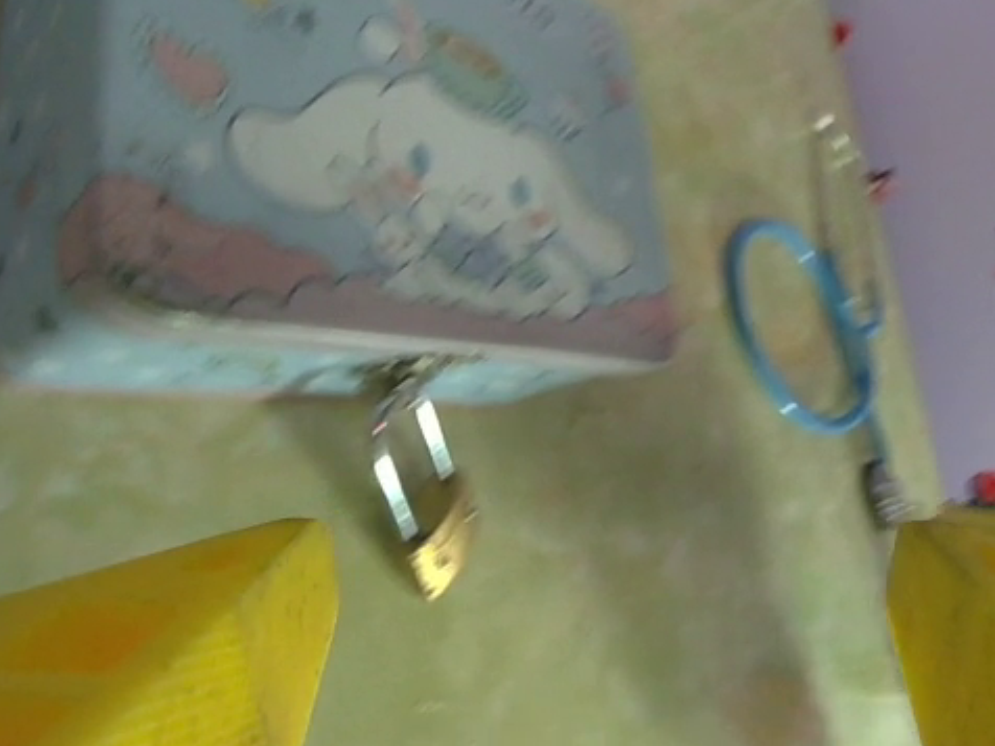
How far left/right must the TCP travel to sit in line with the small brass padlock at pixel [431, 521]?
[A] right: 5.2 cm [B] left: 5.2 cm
B
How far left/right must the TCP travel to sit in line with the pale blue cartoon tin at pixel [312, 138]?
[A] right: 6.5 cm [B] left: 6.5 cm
B
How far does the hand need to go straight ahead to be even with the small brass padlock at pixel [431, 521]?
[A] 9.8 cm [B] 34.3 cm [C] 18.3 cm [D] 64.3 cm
A
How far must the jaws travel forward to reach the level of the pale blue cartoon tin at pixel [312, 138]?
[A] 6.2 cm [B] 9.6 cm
B
